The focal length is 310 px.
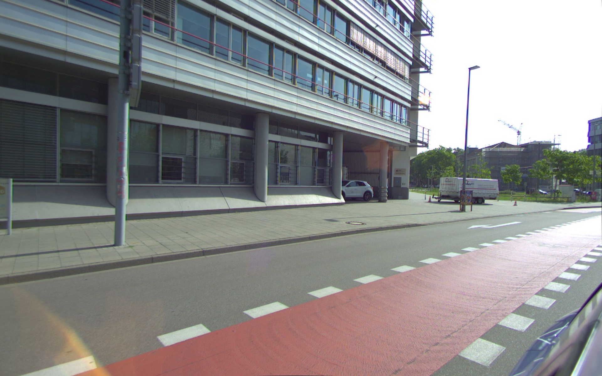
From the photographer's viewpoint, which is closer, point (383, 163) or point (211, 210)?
point (211, 210)

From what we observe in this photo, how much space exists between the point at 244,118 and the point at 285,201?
4.22 m

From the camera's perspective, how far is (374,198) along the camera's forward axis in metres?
25.7

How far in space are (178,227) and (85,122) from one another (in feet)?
15.5

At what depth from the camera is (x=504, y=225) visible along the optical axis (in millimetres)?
12501

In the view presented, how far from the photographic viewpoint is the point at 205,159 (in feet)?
42.6

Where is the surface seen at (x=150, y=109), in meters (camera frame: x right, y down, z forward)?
(-5.28, -2.61, 11.22)

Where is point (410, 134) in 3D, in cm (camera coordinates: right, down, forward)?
(1041, -440, 2851)

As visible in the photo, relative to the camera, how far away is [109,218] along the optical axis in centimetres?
947

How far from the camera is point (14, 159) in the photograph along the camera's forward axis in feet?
28.2

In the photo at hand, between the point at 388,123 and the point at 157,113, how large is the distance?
51.1 ft

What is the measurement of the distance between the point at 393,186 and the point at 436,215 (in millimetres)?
13696

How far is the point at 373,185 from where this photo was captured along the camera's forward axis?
29.3m

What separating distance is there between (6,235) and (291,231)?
663 centimetres

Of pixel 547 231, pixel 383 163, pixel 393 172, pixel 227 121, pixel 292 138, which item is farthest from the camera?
pixel 393 172

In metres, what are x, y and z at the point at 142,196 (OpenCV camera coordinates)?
(-5.25, 0.41, 10.55)

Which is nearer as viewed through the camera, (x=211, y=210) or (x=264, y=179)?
(x=211, y=210)

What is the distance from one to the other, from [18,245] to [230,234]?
4.27 metres

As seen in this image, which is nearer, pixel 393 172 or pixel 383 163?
pixel 383 163

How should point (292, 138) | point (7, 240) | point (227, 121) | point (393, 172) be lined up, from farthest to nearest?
point (393, 172) → point (292, 138) → point (227, 121) → point (7, 240)

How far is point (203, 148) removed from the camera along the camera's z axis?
42.7 ft

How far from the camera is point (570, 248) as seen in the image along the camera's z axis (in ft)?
25.5

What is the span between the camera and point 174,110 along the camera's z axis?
1186 cm
